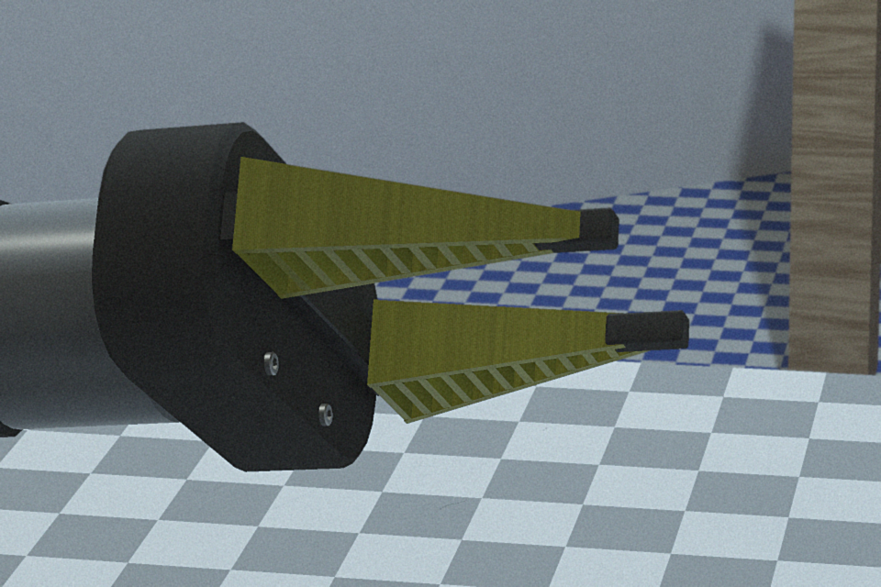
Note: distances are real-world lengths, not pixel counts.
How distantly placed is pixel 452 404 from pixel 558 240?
0.096 m

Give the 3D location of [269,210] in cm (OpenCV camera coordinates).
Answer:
(-3.5, -1.7, 65.4)

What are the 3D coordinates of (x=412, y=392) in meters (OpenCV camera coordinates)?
(-0.006, 0.022, 0.730)

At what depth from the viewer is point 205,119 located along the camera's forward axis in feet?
11.700

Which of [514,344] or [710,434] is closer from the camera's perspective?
[514,344]

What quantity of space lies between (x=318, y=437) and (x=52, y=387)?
0.060m

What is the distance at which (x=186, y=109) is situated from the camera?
3.555m

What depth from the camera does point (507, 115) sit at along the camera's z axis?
12.129 feet

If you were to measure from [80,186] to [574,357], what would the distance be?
2854mm

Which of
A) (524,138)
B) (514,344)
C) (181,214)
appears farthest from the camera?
(524,138)

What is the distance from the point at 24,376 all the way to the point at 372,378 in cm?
7.9

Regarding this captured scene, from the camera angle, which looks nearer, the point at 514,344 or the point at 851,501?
the point at 514,344

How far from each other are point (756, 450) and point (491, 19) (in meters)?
2.671

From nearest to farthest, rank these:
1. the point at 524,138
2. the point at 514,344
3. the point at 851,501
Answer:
1. the point at 514,344
2. the point at 851,501
3. the point at 524,138

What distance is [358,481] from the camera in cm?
99.0

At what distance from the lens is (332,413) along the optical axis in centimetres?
71.9

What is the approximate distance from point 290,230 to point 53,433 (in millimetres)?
396

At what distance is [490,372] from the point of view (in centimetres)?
72.1

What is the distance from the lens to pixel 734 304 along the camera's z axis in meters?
3.427

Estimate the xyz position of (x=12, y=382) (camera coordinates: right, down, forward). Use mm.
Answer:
(-94, 20, 704)

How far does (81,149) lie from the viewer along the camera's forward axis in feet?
11.566

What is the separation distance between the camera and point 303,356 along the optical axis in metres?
0.703

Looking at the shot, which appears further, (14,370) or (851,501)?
(851,501)
